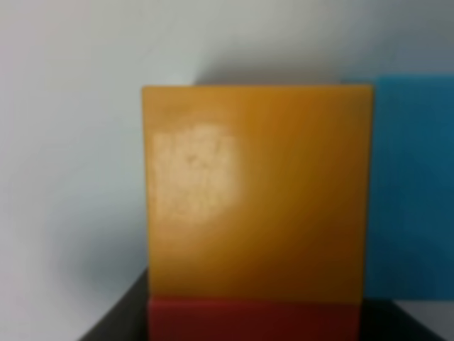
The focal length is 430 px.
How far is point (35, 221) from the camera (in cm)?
11.9
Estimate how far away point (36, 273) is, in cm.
12.3
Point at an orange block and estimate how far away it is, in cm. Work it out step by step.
Position in the image: (257, 168)
Edges: (147, 194), (365, 194)
Size in pixels = 365 − 147 = 218 px
Physical size ≈ 4.0 cm
Depth = focal length × physical size / size in pixels = 430 × 4.0 / 218 = 7.9 cm
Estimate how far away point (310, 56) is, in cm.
10.1
